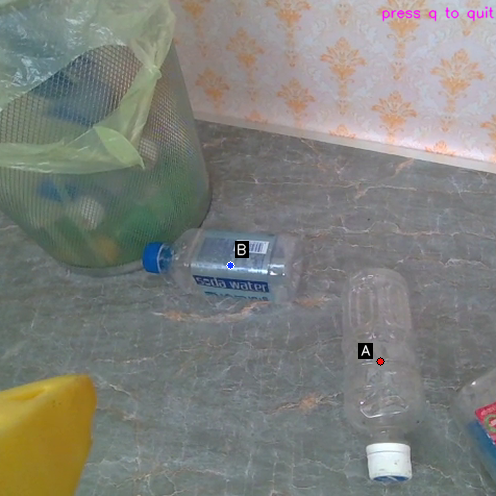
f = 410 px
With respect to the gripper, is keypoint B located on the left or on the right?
left
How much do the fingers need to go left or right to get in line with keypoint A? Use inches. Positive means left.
-2.4
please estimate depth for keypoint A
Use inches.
12.2
